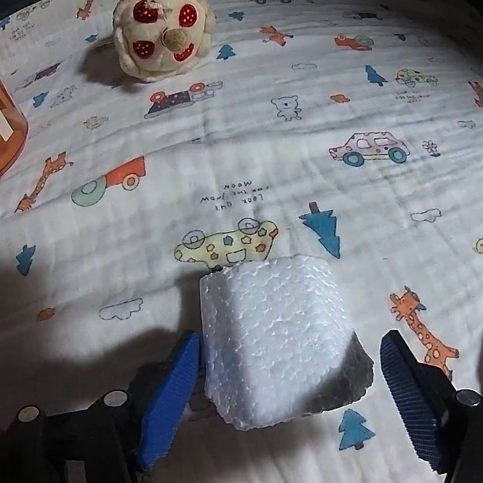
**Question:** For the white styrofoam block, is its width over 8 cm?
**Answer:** no

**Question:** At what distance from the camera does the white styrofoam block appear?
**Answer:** I'd estimate 11 cm.

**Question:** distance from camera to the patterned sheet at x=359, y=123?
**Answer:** Close to 20 cm.

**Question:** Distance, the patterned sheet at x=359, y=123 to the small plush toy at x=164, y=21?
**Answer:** Just about 15 cm.

